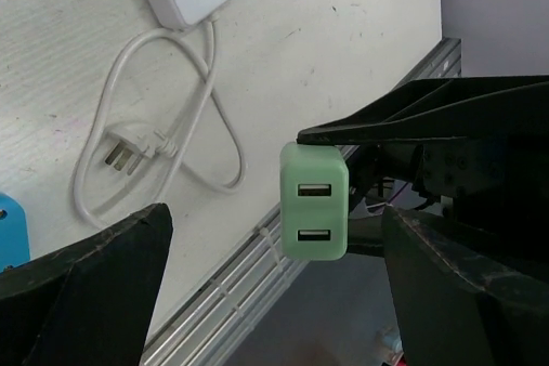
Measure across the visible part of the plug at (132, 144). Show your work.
Real span ≈ 4.1 cm
Opposite edges: (106, 157), (161, 132)
Span in pixels = √((161 - 106)² + (157 - 132)²) = 60 px
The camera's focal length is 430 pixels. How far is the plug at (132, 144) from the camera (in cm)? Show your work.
Distance = focal length · real span / span in pixels = 430 · 4.1 / 60 = 29.4 cm
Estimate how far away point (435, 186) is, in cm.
22.6
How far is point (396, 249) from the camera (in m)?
0.128
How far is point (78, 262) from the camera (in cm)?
9.2
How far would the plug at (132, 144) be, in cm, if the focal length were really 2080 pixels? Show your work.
Distance = focal length · real span / span in pixels = 2080 · 4.1 / 60 = 142.1 cm
